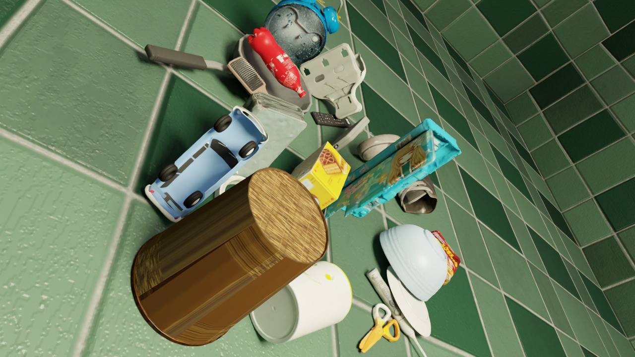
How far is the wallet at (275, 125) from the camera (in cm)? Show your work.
Edges: (253, 93), (253, 172)
Real span across the line of sight ≈ 10.9 cm
Span in the image = 172 − 93 = 79 px
Focal length ≈ 460 px
Distance = focal length × real span / span in the image = 460 × 10.9 / 79 = 63.5 cm
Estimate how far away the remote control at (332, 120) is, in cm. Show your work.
Edges: (312, 117), (349, 123)
Real span across the line of sight ≈ 8.2 cm
Span in the image = √((349 − 312)² + (123 − 117)²) = 37 px
Distance = focal length × real span / span in the image = 460 × 8.2 / 37 = 101.9 cm
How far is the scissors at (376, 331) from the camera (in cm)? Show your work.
Edges: (358, 346), (400, 330)
Real span across the line of sight ≈ 6.9 cm
Span in the image = √((400 − 358)² + (346 − 330)²) = 45 px
Distance = focal length × real span / span in the image = 460 × 6.9 / 45 = 70.5 cm
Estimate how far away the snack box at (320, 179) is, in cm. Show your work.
Edges: (304, 159), (338, 198)
Real span across the line of sight ≈ 8.2 cm
Span in the image = √((338 − 304)² + (198 − 159)²) = 52 px
Distance = focal length × real span / span in the image = 460 × 8.2 / 52 = 72.5 cm
